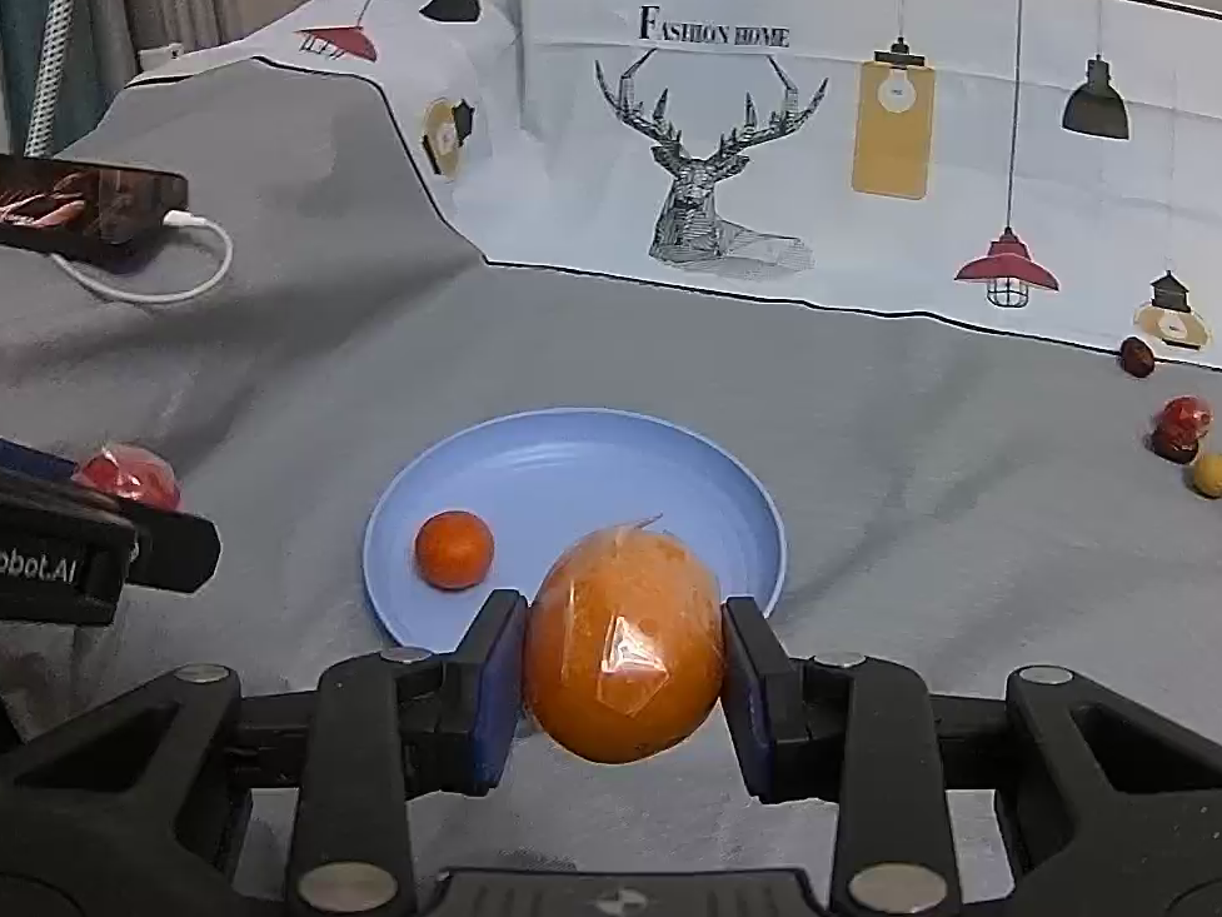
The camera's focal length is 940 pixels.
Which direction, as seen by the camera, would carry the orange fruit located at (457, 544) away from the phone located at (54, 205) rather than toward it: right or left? right
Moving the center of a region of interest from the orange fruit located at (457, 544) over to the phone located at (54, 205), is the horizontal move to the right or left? left
